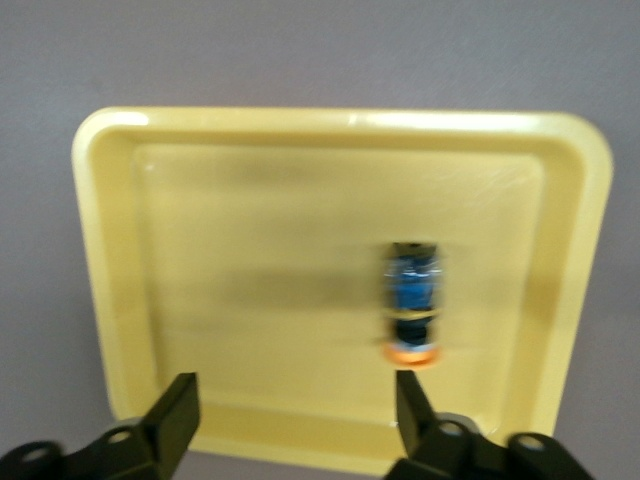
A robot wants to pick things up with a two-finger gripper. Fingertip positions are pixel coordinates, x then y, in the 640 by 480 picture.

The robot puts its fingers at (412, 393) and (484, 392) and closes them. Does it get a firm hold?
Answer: No

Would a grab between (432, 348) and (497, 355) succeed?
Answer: No

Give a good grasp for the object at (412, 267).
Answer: [[376, 300], [447, 303]]

